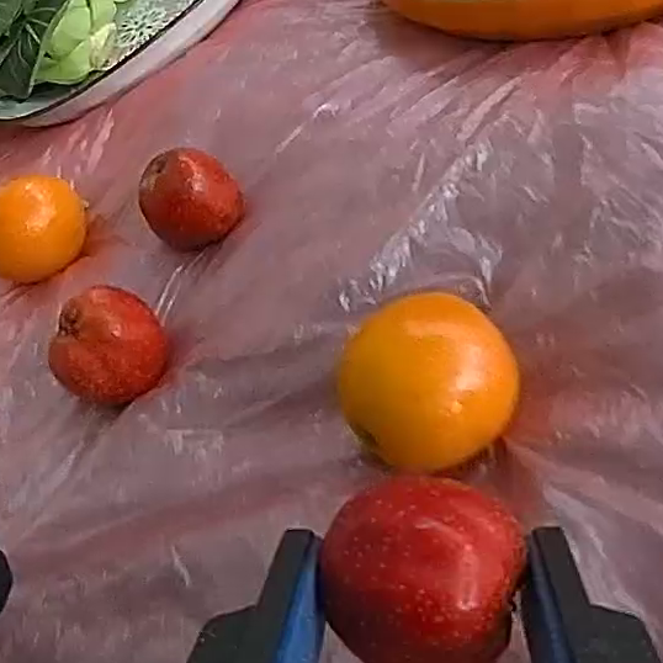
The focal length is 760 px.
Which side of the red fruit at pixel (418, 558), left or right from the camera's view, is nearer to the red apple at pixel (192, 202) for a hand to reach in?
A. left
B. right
A.

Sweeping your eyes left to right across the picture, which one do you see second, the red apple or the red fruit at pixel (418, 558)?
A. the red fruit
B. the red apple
A.

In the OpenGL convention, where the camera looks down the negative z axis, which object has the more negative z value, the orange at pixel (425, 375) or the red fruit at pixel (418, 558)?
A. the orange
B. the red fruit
A.

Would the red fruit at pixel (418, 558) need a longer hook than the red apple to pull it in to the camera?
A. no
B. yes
A.

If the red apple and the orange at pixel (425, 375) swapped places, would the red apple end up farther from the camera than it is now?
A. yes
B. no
B.

